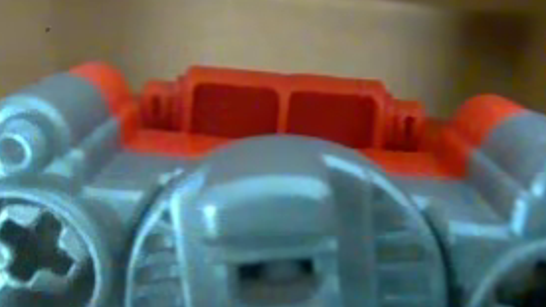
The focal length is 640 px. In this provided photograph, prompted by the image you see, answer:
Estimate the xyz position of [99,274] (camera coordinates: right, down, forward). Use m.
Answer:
(-0.019, 0.013, 0.069)

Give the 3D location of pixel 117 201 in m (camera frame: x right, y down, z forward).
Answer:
(-0.017, 0.005, 0.070)

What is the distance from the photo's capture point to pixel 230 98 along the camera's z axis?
9.8 cm

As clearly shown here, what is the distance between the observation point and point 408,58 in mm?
160

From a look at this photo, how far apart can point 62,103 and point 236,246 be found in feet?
0.084

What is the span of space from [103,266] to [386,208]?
3.1 cm

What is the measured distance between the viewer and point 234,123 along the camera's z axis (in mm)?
98

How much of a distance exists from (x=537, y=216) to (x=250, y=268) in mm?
30

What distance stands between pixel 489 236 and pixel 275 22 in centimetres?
10.1

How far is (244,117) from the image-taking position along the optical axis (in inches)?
3.86

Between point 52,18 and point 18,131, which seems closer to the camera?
point 18,131

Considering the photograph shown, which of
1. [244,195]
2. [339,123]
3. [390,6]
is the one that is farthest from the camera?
[390,6]

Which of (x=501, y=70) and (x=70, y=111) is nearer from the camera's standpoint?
(x=70, y=111)

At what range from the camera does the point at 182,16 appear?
0.160 meters

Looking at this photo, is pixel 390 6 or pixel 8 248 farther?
pixel 390 6

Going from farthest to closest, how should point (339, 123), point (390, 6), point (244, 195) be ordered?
point (390, 6)
point (339, 123)
point (244, 195)

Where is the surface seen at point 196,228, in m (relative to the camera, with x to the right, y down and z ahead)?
(-0.008, 0.008, 0.067)

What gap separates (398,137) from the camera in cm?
9.8

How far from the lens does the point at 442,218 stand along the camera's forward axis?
0.072 meters

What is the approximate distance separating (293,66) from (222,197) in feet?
0.322

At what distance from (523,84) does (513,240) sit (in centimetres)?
10.1

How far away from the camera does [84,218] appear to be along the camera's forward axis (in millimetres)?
68

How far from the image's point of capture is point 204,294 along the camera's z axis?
0.227 feet
